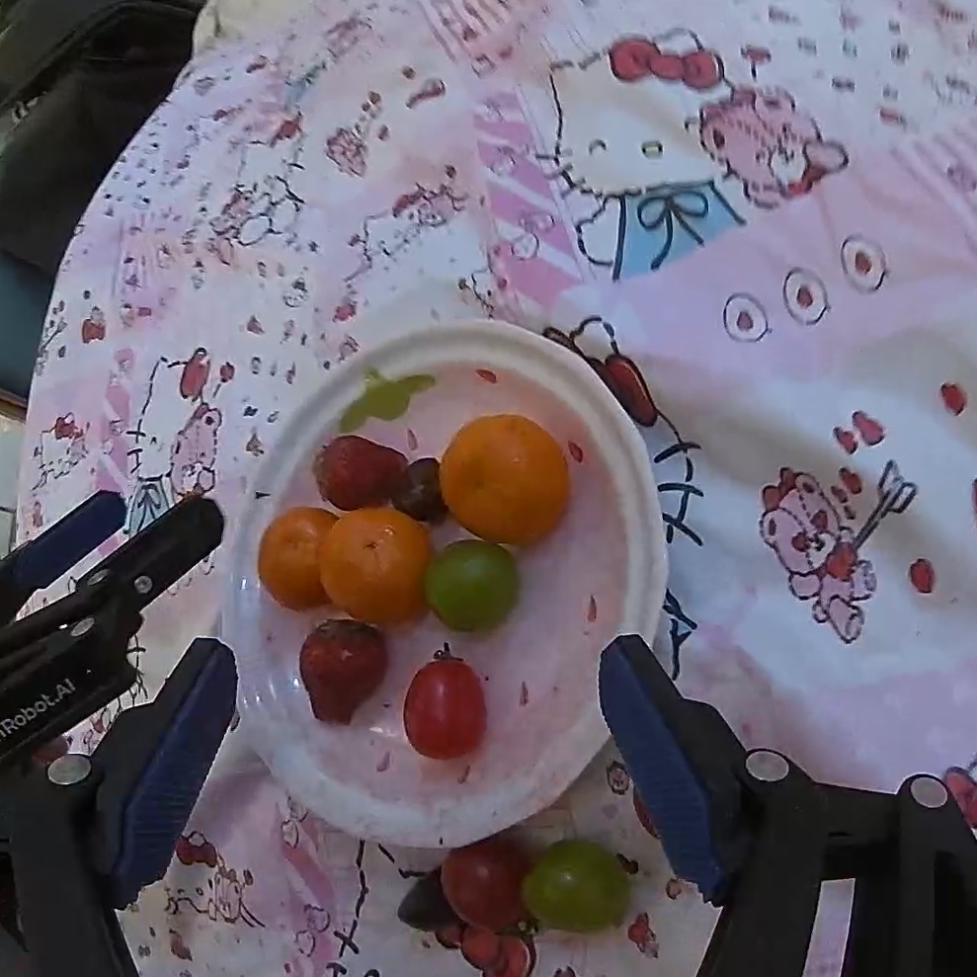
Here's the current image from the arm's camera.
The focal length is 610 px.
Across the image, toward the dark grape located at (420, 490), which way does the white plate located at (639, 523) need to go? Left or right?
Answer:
left
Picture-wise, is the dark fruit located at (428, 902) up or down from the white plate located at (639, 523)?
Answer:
down
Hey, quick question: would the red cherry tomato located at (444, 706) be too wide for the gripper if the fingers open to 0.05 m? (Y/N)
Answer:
N.
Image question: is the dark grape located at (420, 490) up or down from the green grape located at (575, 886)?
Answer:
up
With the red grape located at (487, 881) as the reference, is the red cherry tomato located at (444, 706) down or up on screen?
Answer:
up
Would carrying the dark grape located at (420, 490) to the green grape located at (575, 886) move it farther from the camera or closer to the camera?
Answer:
closer
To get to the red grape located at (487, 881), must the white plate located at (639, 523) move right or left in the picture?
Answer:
left
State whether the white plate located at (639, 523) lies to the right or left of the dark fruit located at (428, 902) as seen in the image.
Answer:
right
